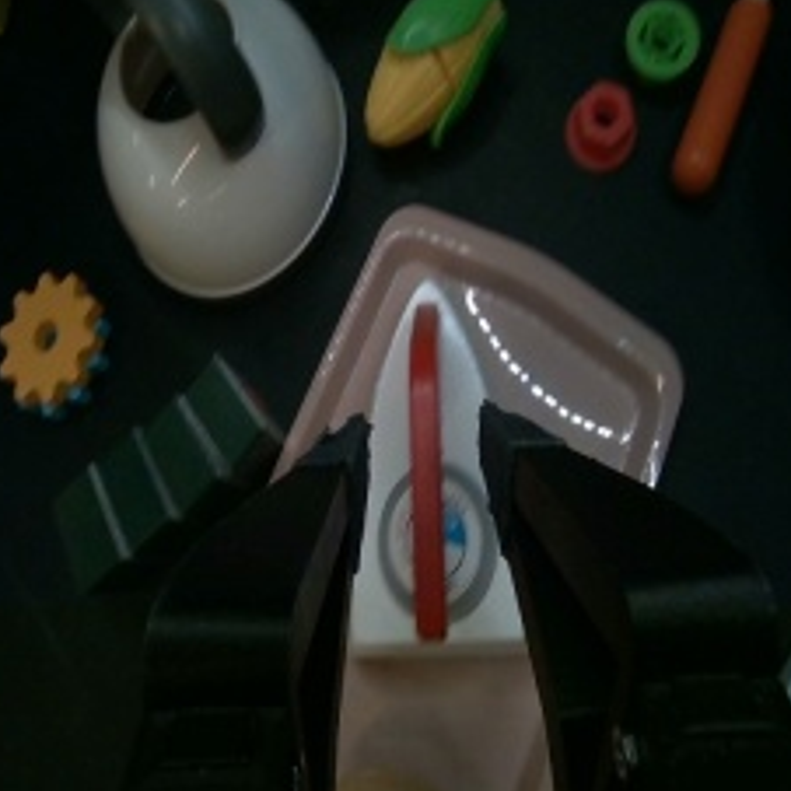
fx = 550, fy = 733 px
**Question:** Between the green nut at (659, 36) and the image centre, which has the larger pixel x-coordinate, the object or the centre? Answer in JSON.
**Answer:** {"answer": "the object"}

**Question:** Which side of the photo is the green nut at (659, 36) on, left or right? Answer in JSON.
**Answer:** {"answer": "right"}

